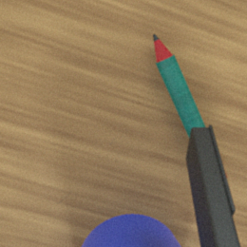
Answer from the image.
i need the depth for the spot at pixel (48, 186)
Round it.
Approximately 18 centimeters
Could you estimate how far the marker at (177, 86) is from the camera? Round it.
Approximately 16 centimeters
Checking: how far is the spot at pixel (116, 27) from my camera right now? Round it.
Approximately 16 centimeters
